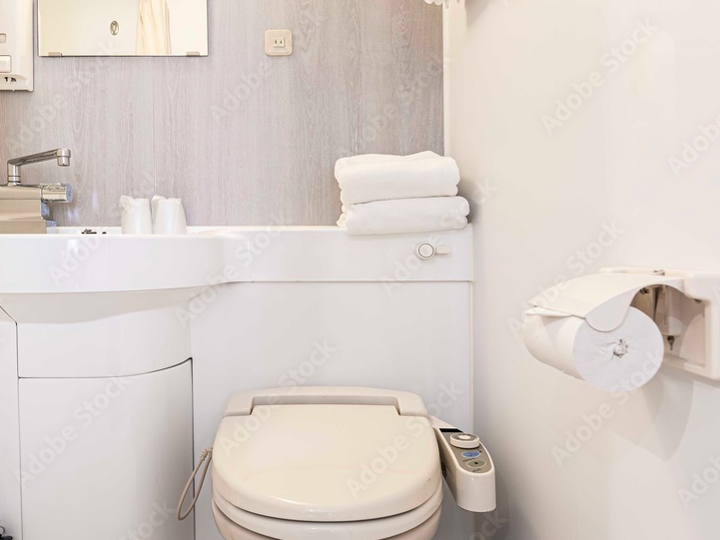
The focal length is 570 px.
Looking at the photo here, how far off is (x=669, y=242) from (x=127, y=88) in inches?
52.0

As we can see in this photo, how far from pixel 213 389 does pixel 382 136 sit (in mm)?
772

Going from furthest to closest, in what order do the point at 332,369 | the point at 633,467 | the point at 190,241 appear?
the point at 332,369 > the point at 190,241 > the point at 633,467

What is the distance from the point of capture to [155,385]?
1.13 meters

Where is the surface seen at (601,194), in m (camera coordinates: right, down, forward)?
(0.32, -0.10, 0.77)

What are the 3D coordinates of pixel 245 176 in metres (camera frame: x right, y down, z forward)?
(-0.30, -0.25, 1.47)

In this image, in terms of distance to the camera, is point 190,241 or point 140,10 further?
point 140,10

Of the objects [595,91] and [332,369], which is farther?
[332,369]

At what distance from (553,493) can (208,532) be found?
0.79m

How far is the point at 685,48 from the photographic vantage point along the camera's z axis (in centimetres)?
60

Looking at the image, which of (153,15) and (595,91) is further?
(153,15)

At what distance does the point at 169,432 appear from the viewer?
1.18 meters

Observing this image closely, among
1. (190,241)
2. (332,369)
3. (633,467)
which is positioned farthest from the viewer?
(332,369)

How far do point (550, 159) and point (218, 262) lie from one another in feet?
2.25

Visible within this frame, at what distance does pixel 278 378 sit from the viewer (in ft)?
4.34

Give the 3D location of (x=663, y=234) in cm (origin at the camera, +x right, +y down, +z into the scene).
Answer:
(33, -4, 64)

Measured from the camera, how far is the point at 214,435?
1.31 meters

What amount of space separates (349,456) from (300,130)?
0.88 m

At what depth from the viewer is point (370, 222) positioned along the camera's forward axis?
1.25 meters

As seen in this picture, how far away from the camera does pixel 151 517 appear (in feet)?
3.65

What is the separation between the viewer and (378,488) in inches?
33.3

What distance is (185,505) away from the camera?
4.04ft

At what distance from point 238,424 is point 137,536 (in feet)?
1.00
